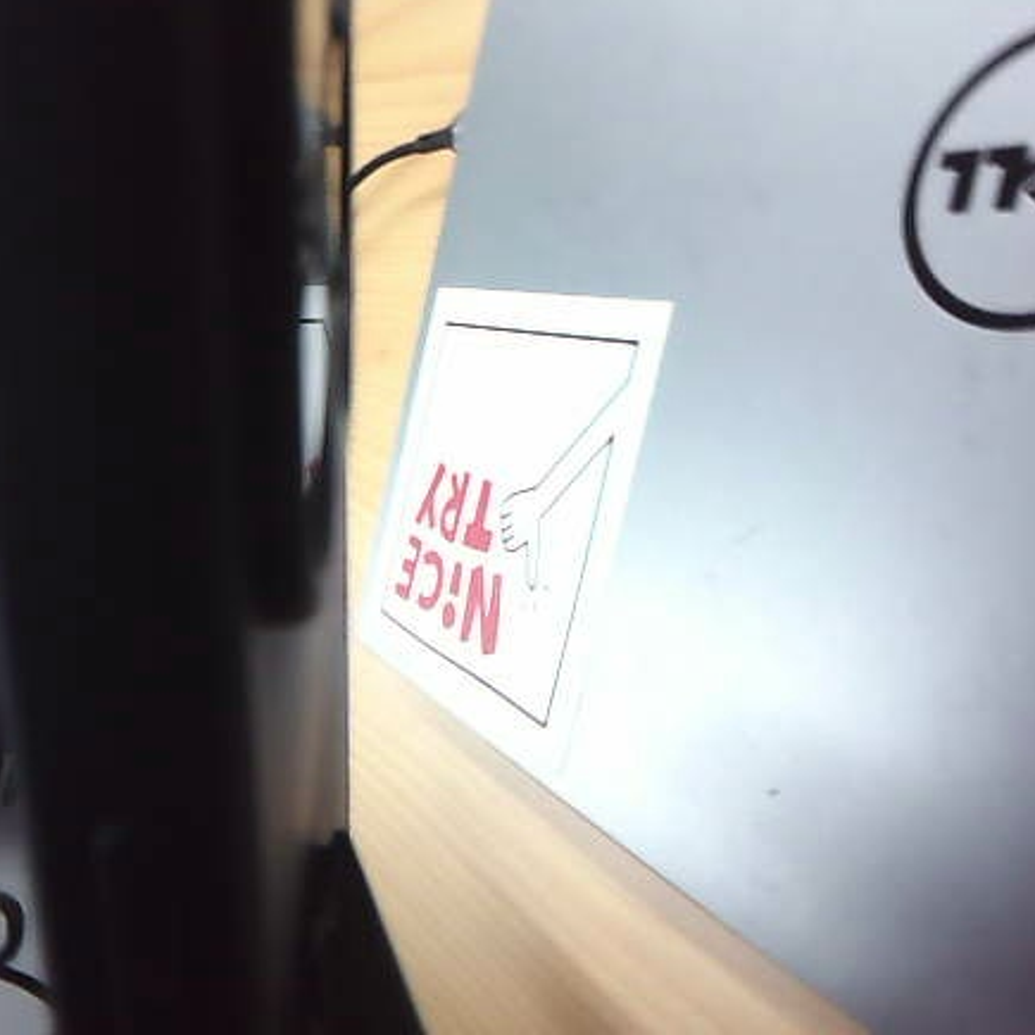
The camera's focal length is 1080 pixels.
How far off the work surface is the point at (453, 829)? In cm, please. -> Approximately 0.0cm.
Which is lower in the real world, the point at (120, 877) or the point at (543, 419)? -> The point at (543, 419).
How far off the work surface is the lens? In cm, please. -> Approximately 16.1cm.
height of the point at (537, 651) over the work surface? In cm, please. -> Approximately 2.3cm.
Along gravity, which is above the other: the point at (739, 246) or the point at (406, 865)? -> The point at (739, 246).
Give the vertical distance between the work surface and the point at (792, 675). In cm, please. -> Approximately 2.5cm.
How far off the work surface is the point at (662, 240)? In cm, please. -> Approximately 2.5cm.
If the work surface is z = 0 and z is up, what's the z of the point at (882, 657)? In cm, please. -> Approximately 2.6cm.
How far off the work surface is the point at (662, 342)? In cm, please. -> Approximately 2.5cm.
